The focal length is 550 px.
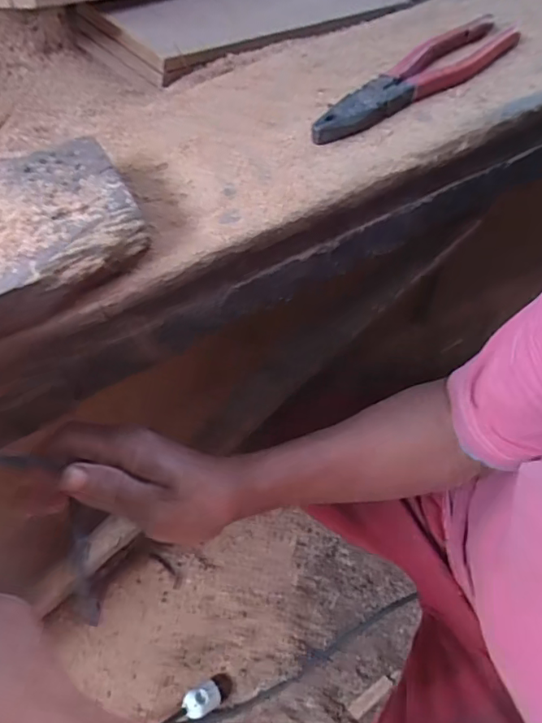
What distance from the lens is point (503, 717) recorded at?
44.7cm

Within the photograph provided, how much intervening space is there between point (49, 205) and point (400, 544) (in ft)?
1.594

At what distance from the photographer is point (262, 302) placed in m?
0.402

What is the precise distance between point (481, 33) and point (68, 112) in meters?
0.337

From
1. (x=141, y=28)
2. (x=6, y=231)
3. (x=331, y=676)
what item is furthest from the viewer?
(x=331, y=676)

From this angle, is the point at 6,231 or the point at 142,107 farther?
the point at 142,107

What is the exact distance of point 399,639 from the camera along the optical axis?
0.792 metres

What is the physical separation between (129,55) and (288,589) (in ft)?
2.390

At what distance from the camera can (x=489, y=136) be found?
1.265ft

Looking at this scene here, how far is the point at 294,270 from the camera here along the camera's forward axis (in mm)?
393

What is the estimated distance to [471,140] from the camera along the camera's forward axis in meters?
0.382

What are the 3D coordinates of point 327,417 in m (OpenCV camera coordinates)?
(0.108, 0.107, 1.049)

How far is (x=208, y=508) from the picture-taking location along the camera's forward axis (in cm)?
36.3

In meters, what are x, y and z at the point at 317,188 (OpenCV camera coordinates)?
(0.030, -0.113, 0.356)

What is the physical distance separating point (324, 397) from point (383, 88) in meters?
0.709

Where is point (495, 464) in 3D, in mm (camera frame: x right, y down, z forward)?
(169, 77, 410)

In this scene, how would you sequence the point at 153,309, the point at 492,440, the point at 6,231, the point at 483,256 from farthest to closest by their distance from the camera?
the point at 483,256, the point at 492,440, the point at 153,309, the point at 6,231

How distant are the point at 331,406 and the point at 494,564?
2.148 ft

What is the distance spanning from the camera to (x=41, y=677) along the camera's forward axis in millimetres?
309

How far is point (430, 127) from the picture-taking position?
38.0cm

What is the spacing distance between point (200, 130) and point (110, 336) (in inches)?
6.58

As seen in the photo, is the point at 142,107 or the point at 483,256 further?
the point at 483,256

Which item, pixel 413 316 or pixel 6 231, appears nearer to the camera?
pixel 6 231
